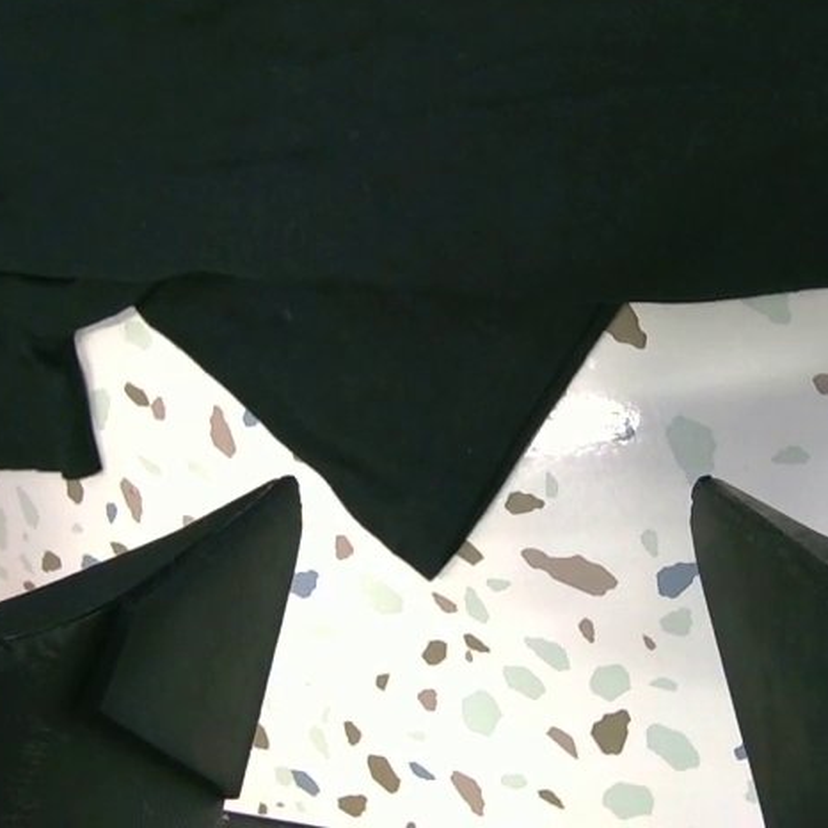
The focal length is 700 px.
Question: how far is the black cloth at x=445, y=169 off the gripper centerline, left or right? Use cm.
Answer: About 1.4 cm left, I think.

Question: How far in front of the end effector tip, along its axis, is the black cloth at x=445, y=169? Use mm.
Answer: Looks like 95 mm.

